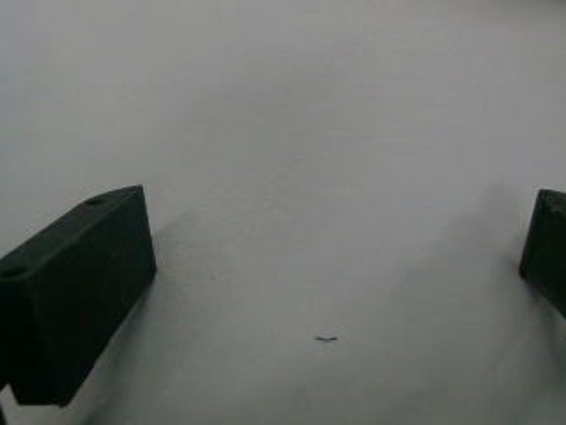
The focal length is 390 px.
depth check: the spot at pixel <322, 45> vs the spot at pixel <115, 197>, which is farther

spot at pixel <322, 45>

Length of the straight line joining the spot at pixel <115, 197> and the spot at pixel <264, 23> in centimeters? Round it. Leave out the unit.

9

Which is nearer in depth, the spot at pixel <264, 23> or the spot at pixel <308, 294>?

spot at pixel <308, 294>

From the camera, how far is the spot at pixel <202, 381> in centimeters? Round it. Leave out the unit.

9

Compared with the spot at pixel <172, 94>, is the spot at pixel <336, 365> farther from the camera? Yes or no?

no

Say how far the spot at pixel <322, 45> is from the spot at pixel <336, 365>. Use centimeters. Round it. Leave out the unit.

10

